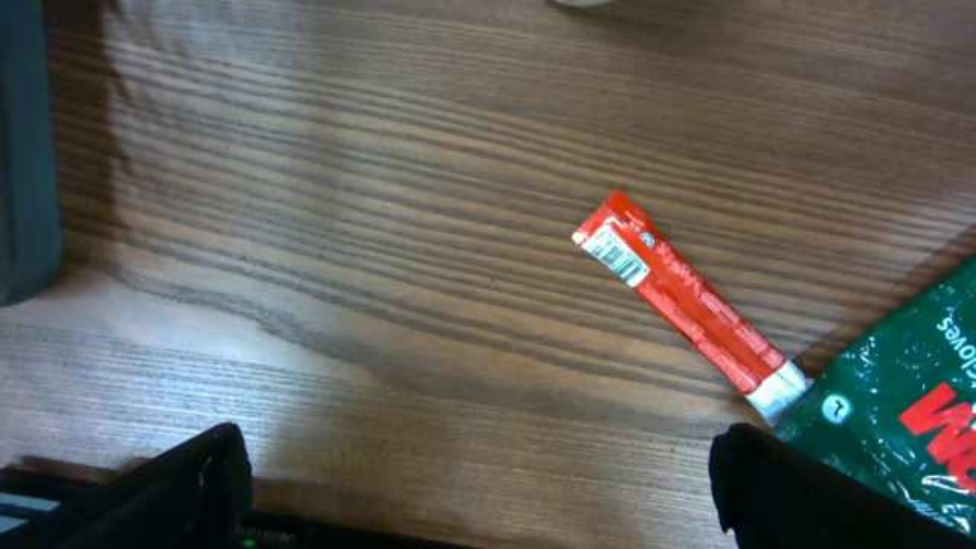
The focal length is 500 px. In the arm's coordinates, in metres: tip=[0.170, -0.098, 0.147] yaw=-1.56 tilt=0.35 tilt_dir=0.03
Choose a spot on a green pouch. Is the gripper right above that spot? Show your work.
Green pouch: pixel (882, 418)
Going straight down, the gripper lands at: (489, 309)
Gap right in the picture ≈ 0.200 m
Gap up in the picture ≈ -0.053 m
Picture right, in the arm's axes = (cos(yaw), sin(yaw)) = (cos(-1.56), sin(-1.56)) = (0.011, -1.000)
Picture up, in the arm's axes = (-sin(yaw), cos(yaw)) = (1.000, 0.011)
Move = gap right · picture right + gap up · picture up = 0.200 · (0.011, -1.000) + (-0.053) · (1.000, 0.011) = (-0.051, -0.201) m
New position = tip + move = (0.170, -0.098) + (-0.051, -0.201) = (0.119, -0.299) m
Distance to move = √((-0.051)² + (-0.201)²) = 0.207 m
Lined up (within 0.02 m)? 0.207 ≥ 0.02, so no
